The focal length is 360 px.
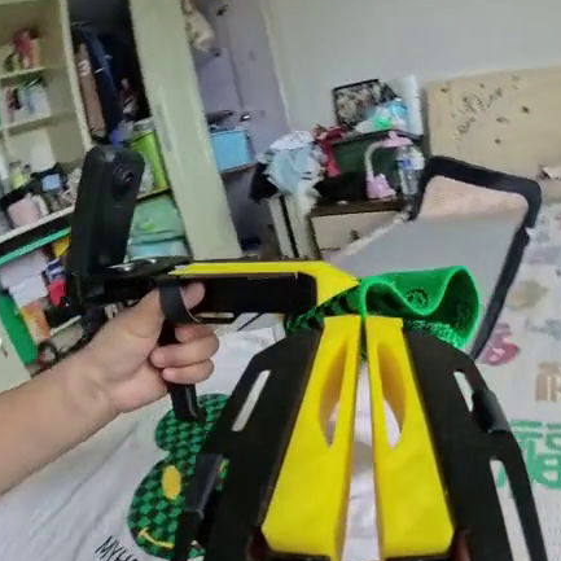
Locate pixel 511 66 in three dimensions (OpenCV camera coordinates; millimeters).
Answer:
(1081, -1124, 1420)

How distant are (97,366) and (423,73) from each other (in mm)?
2131

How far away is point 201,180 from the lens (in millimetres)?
2438

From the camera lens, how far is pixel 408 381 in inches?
3.32

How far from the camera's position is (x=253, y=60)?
2463 mm

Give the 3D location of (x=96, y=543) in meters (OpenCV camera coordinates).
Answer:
(-0.208, 0.258, 0.297)

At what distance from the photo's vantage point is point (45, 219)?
1.742 metres

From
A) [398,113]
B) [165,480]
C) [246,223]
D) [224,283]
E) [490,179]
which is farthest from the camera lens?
[246,223]

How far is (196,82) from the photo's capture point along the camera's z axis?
7.634ft

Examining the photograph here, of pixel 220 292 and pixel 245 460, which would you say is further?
pixel 220 292

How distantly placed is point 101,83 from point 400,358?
8.058 ft

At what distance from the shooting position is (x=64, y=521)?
1.086ft

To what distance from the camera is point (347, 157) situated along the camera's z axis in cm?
188.8

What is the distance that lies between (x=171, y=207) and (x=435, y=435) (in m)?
2.435

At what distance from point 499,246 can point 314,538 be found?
925 millimetres

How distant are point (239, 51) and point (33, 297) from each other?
2.166 metres

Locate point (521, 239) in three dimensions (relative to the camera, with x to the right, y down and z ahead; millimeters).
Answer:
(623, -125, 815)

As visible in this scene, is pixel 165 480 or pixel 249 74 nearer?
pixel 165 480

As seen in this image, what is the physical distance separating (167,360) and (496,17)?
2124 mm

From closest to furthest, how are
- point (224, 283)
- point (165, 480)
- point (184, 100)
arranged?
point (224, 283), point (165, 480), point (184, 100)

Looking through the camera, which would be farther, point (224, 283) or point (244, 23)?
point (244, 23)

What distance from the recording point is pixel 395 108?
1.701 meters

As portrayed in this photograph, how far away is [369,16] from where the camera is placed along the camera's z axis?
6.008 feet
